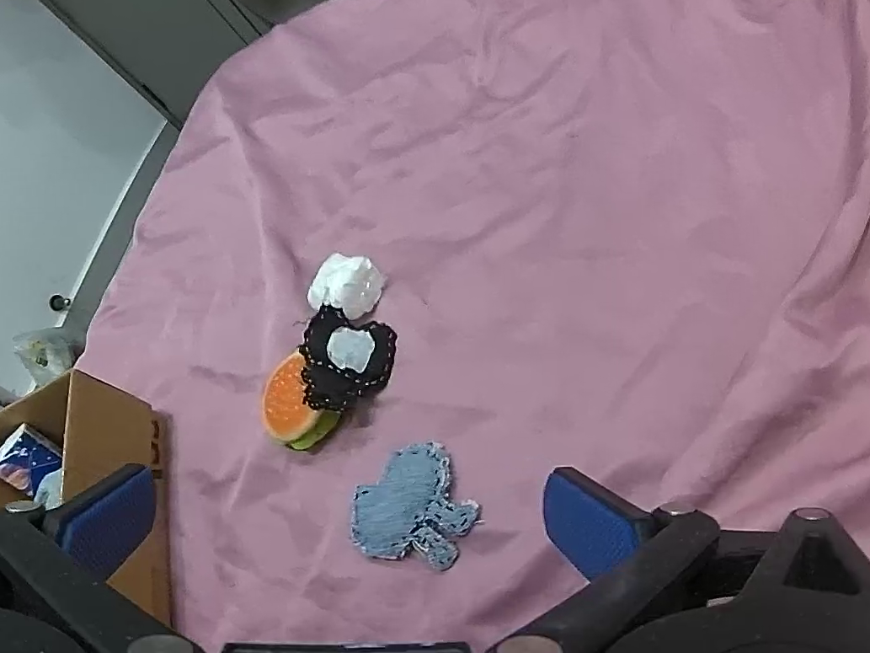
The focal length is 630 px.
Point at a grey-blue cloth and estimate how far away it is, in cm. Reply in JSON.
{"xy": [405, 510], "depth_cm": 29.9}
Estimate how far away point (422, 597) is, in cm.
28.6
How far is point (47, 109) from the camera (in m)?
1.438
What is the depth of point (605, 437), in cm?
27.0
